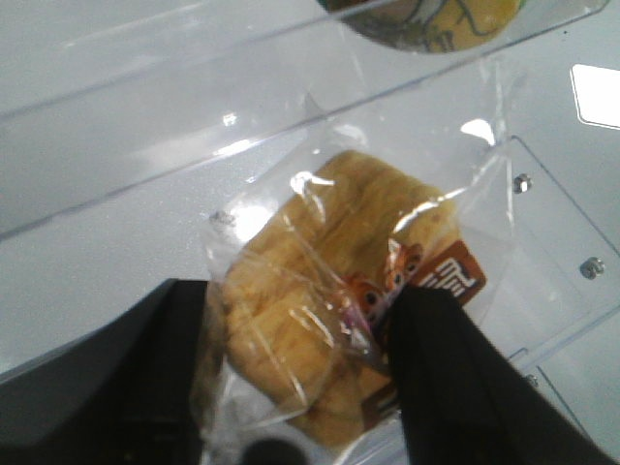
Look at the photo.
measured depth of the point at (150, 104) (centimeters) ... 35
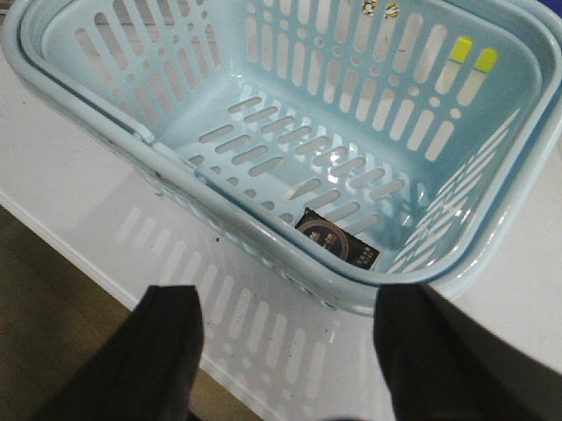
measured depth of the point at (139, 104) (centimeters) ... 39
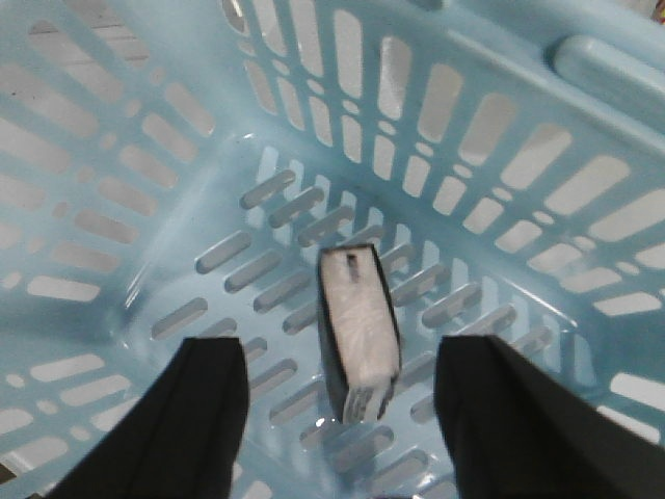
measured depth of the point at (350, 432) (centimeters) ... 29
